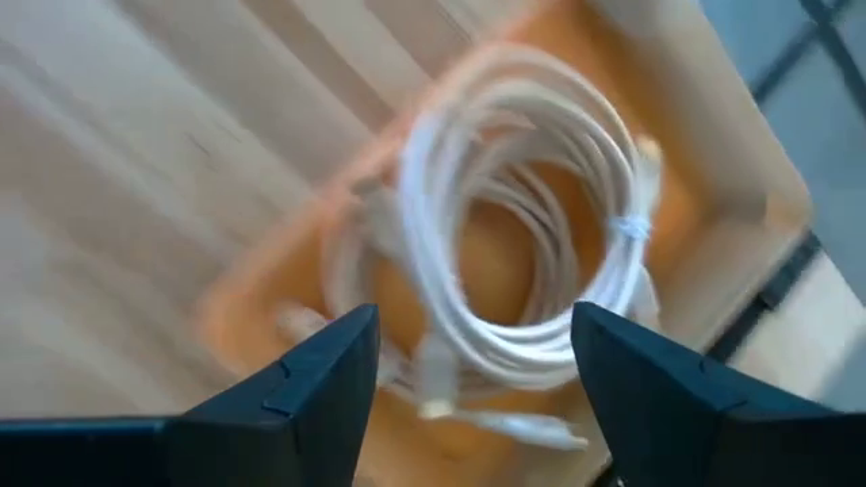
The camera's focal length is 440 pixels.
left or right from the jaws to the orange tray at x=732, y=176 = right
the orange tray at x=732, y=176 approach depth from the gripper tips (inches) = 6
